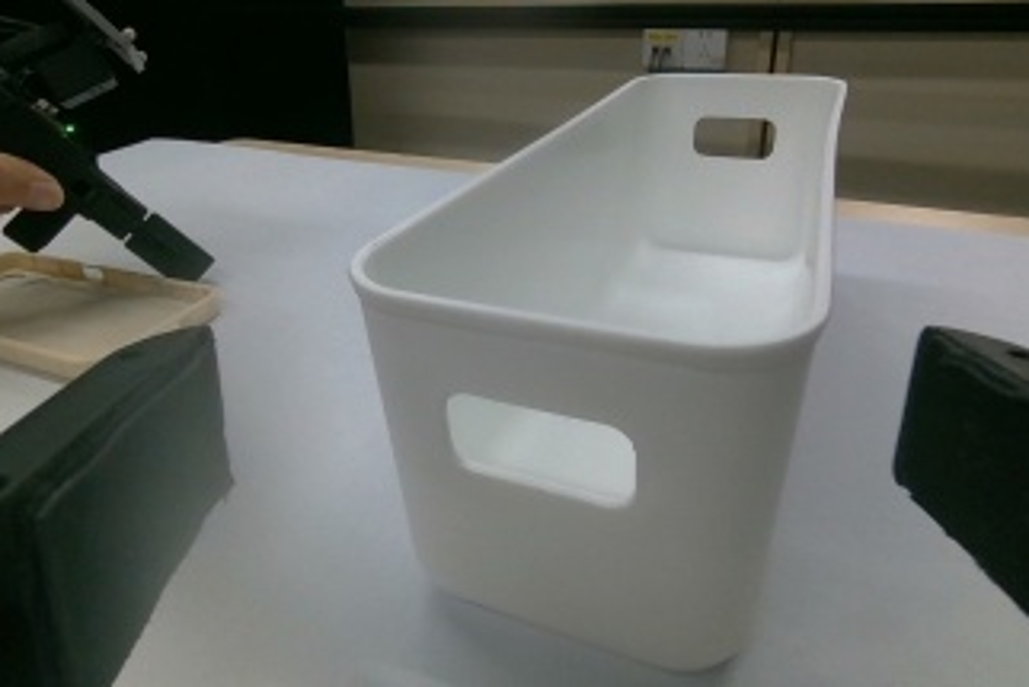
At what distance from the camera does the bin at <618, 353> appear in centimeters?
Roughly 12 centimeters.
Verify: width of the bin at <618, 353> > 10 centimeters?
No.
